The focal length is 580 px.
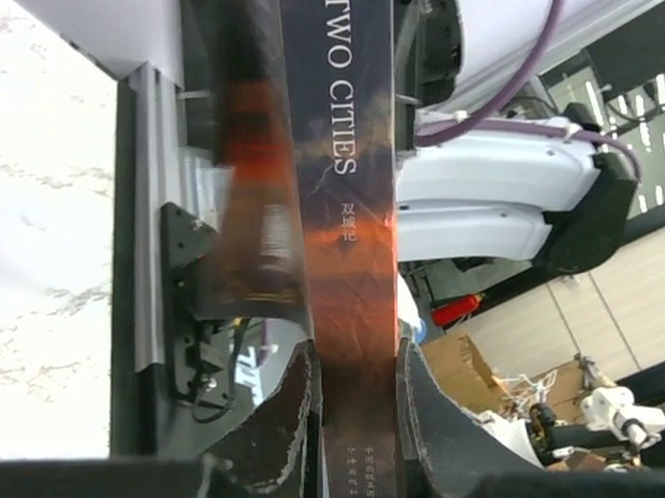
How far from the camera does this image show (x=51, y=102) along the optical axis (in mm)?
496

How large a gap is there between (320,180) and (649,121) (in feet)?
15.909

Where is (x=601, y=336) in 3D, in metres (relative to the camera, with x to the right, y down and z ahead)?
(1.807, 0.588, 3.701)

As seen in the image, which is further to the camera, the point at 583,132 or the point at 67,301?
the point at 583,132

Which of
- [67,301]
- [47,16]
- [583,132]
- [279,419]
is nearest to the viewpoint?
[279,419]

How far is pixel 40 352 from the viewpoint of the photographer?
36.6 cm

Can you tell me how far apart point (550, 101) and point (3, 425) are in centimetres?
87.5

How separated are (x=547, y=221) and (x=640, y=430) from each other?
0.617 metres

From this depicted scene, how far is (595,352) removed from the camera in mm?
3666

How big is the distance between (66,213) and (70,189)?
0.086 feet

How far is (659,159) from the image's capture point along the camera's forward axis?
4.072 meters

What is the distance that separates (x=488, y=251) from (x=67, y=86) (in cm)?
39.6

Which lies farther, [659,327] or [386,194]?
[659,327]

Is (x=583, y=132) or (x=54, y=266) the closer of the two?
(x=54, y=266)

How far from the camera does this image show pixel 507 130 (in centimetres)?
42.9

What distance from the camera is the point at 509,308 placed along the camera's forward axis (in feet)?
13.580

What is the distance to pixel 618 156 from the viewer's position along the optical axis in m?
0.440

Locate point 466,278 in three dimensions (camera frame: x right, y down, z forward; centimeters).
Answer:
(99.2, 21.6, 416.5)

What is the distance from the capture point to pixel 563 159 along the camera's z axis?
424 millimetres

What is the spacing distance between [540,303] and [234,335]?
3.878m

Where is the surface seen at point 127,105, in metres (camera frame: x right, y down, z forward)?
(-0.210, -0.147, 0.612)

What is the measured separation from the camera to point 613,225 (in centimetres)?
46.8

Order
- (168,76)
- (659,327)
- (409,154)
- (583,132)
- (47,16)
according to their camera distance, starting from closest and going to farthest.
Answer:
(409,154)
(583,132)
(47,16)
(168,76)
(659,327)
